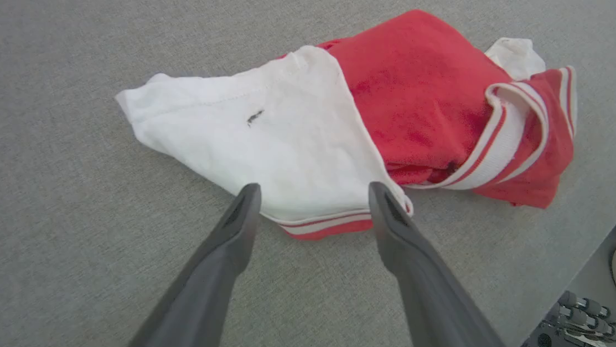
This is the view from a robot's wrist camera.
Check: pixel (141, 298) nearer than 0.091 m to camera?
No
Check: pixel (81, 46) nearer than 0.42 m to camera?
Yes
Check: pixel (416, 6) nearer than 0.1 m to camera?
No
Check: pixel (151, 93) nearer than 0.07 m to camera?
No
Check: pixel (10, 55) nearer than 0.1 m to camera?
No
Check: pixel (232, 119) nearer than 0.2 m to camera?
Yes
